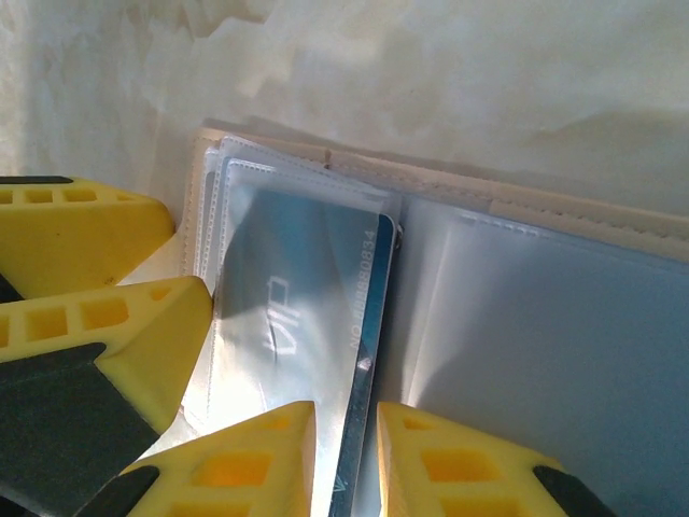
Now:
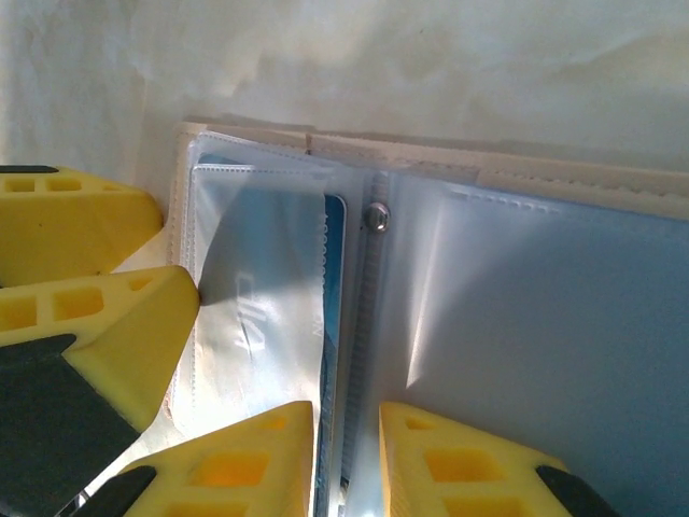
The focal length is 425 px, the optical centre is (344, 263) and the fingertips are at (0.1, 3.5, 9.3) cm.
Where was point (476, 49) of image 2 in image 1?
[464, 105]
